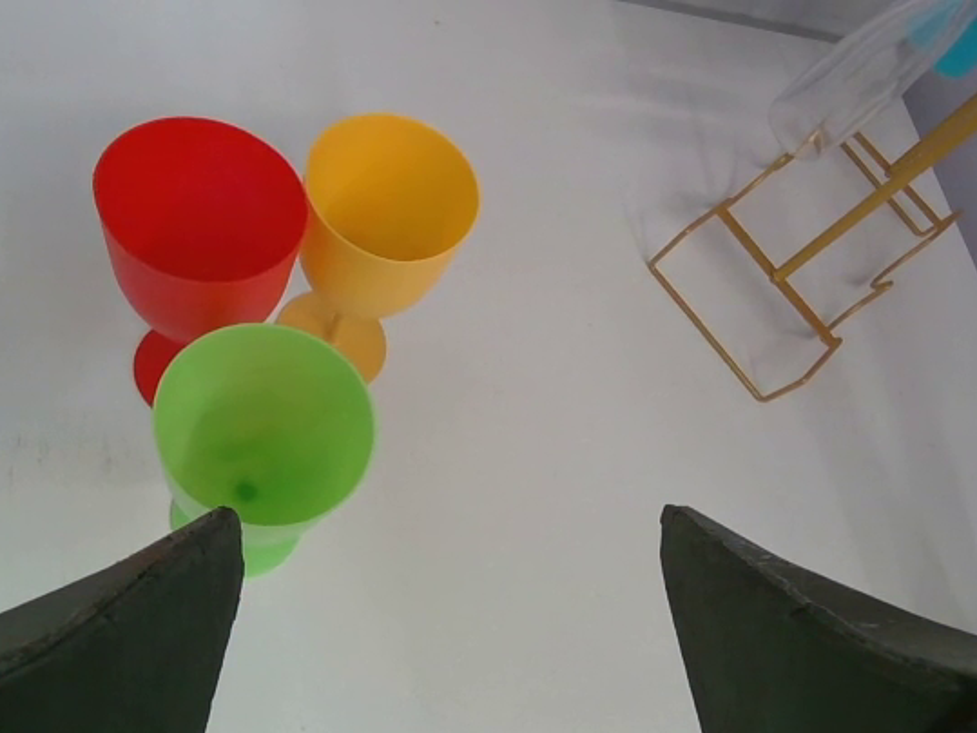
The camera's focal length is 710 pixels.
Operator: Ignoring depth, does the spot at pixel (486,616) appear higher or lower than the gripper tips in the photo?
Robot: lower
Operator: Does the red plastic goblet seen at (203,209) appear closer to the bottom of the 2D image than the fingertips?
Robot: no
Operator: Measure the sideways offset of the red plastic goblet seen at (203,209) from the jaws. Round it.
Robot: 5 in left
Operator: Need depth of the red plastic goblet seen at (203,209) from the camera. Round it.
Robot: 13 in
